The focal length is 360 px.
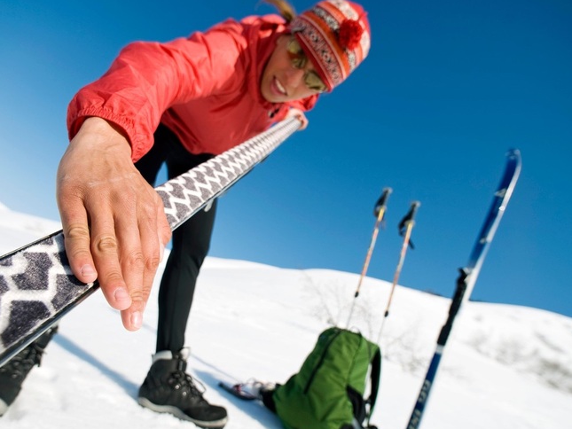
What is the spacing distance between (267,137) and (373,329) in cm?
877

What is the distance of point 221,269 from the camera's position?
528 inches

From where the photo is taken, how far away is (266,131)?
183 cm

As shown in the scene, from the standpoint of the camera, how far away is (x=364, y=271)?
455 centimetres

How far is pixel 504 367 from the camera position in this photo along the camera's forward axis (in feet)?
25.0

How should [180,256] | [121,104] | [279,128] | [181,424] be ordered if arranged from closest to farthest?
[121,104]
[181,424]
[180,256]
[279,128]

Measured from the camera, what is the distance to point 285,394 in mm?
1964

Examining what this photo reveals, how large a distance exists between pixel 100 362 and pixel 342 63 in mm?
1880

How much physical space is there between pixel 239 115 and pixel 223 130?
11 centimetres

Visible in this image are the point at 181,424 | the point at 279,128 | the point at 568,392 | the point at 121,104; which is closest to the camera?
the point at 121,104

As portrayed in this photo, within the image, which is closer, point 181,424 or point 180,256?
point 181,424

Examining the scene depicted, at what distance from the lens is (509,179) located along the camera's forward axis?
10.4 feet

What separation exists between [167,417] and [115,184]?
4.26ft

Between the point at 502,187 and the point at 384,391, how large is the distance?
210 centimetres

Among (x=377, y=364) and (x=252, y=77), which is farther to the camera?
(x=377, y=364)

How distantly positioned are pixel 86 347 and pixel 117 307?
173 cm

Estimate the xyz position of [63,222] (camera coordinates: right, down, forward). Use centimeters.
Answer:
(-31, 1, 48)

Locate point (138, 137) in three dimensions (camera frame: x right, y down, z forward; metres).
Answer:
(-0.29, -0.15, 0.70)

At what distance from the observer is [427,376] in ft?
7.66

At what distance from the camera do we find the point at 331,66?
67.7 inches

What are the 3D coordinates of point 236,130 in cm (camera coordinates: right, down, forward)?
(-25, -42, 180)

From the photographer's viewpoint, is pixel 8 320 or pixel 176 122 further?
pixel 176 122

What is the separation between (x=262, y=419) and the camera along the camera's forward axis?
1.93 m
